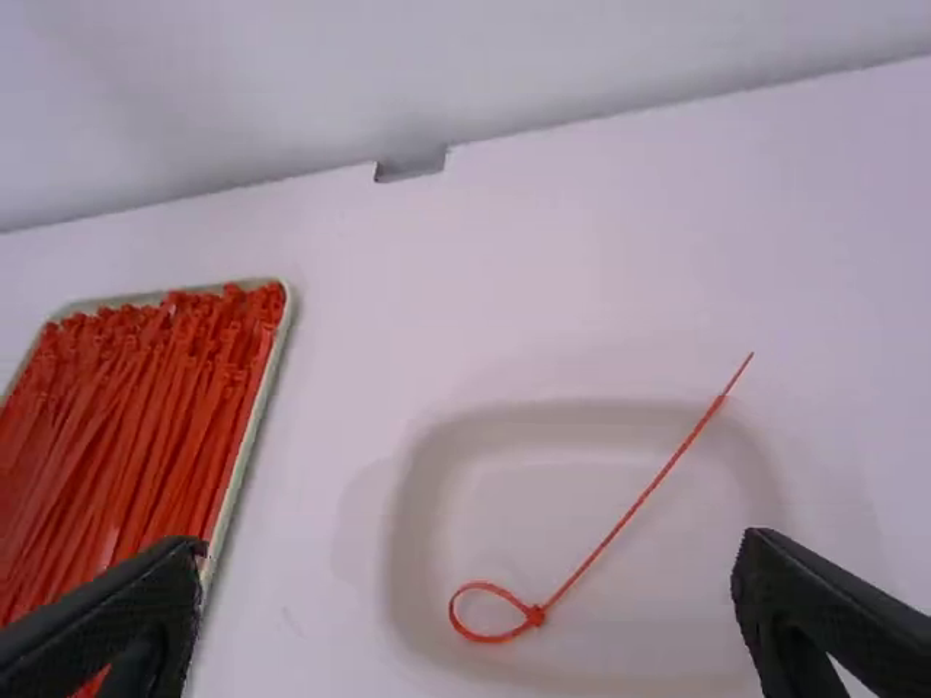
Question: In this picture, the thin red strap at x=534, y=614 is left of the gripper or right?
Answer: right

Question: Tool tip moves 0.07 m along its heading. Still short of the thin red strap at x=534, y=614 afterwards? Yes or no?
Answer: yes

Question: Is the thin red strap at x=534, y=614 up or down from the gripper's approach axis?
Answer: down

